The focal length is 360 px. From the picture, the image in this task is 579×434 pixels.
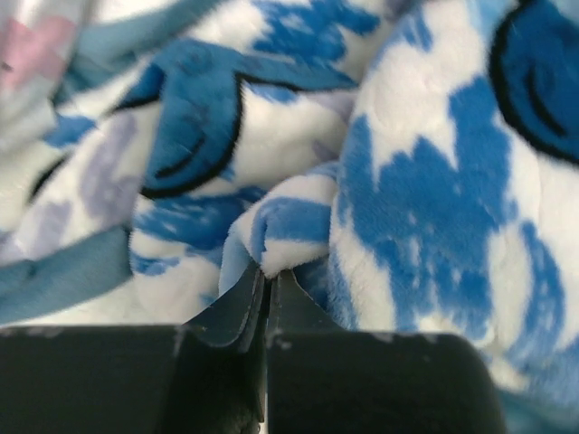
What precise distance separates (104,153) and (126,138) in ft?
0.04

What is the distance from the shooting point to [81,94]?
18.0cm

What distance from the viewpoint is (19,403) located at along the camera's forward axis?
0.096ft

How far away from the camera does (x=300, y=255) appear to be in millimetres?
118

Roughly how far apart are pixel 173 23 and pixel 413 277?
16.6cm

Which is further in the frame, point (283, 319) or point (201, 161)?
point (201, 161)

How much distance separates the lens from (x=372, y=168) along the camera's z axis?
4.46 inches

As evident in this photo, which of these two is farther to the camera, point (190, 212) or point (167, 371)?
point (190, 212)

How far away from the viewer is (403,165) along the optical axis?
11.1 centimetres

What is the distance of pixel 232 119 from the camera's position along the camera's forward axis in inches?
6.01

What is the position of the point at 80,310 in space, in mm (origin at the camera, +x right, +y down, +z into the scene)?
(-107, 46, 183)

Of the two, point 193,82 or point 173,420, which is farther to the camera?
point 193,82

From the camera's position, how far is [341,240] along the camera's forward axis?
4.37 inches

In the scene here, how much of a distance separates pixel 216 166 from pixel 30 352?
13.0 cm

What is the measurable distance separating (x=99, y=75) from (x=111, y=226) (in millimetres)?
78

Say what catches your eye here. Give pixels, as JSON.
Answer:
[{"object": "pillowcase", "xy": [298, 182]}]

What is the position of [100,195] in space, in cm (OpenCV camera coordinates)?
(-9.4, -1.3, 17.8)

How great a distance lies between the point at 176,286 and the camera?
156mm
